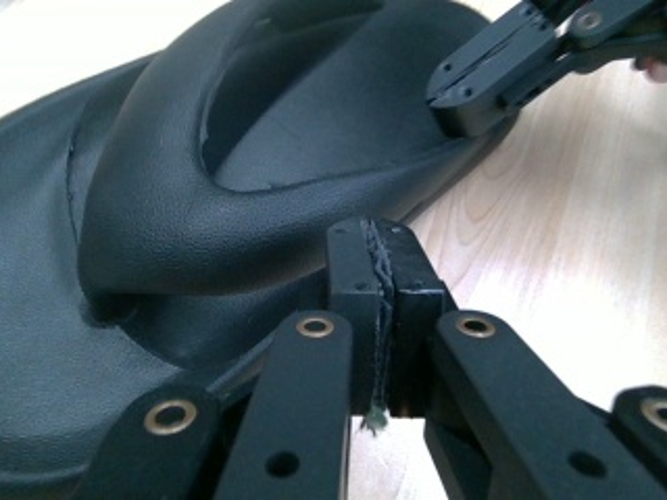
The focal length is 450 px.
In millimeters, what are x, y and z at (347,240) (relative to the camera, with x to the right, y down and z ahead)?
(3, -2, 94)

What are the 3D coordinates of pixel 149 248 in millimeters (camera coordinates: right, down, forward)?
(-43, 0, 104)

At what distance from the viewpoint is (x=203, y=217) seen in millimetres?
105

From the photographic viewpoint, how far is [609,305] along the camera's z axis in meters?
0.228

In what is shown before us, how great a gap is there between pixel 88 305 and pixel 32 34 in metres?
0.117

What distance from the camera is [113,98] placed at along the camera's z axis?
0.161 metres

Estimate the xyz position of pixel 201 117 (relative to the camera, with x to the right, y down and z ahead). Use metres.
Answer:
(-0.032, -0.032, 0.108)

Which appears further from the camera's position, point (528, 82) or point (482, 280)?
point (482, 280)

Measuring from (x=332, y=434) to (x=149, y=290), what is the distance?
0.072 m

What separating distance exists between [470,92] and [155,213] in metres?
0.097

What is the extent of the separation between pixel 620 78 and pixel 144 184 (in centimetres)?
33.5

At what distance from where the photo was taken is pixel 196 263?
10.5cm

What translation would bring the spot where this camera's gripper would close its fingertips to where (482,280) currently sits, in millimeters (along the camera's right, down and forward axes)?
(60, 12, 93)

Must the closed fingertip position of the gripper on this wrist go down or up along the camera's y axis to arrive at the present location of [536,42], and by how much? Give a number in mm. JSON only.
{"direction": "up", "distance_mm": 62}

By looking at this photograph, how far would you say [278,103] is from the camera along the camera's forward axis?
0.170 m

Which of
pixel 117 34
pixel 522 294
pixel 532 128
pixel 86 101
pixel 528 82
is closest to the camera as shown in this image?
pixel 528 82

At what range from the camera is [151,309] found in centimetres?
13.2

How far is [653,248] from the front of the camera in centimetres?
25.7

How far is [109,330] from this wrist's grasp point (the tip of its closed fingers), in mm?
74

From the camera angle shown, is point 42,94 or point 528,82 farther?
point 42,94

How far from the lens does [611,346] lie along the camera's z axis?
8.57 inches

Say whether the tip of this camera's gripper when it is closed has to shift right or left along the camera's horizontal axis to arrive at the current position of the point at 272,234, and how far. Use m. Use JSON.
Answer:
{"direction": "left", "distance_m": 0.022}

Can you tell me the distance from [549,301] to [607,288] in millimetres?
42

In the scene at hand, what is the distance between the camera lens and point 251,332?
0.144 metres

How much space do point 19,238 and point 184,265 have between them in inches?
2.68

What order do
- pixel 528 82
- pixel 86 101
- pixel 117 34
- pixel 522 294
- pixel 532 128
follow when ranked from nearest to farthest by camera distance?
1. pixel 528 82
2. pixel 86 101
3. pixel 117 34
4. pixel 522 294
5. pixel 532 128

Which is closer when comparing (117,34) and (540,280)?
(117,34)
